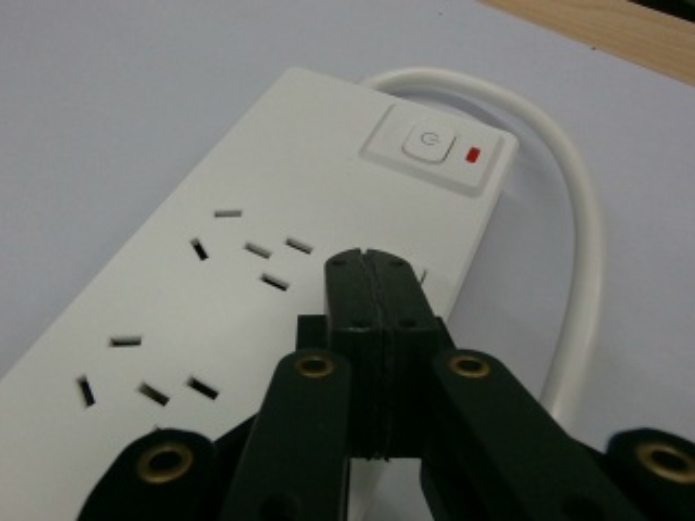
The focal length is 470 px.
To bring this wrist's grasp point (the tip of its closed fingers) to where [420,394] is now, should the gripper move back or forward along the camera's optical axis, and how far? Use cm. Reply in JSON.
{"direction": "back", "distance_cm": 3.7}

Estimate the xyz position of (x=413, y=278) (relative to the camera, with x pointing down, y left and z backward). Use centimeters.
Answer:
(0.3, -1.2, -8.9)

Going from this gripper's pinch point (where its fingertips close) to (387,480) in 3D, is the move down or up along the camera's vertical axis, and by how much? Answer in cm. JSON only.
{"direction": "down", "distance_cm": 4.5}

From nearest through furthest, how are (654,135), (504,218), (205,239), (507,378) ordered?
(507,378)
(205,239)
(504,218)
(654,135)

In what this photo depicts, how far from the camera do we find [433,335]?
0.246ft

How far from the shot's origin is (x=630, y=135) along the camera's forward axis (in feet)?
0.62

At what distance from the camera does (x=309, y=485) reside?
0.05m

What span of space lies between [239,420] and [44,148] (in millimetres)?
147

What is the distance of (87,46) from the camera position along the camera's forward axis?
21.7 cm

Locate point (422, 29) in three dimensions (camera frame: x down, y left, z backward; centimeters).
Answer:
(-11.1, -3.6, -22.8)

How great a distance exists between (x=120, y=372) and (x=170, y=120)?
0.12 metres

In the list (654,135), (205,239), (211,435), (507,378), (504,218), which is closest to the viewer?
(507,378)

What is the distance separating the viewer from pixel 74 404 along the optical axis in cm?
10.1

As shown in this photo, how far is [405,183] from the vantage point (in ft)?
0.46

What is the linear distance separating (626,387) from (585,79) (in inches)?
5.46

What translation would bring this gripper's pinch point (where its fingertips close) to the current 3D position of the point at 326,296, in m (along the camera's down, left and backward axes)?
(0.000, 0.007, 0.027)

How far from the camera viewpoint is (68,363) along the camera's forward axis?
106 mm

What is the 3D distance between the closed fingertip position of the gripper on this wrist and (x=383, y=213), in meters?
0.03

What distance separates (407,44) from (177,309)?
0.17 metres

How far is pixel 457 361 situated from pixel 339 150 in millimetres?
91

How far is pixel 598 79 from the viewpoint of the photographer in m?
0.21

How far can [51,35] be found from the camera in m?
0.22

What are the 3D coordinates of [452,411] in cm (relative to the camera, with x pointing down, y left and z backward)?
(2.0, -1.4, -6.3)

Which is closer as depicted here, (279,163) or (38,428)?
(38,428)

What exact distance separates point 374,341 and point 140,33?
0.721 ft

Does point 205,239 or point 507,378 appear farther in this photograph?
point 205,239

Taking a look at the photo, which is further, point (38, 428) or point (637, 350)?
point (637, 350)
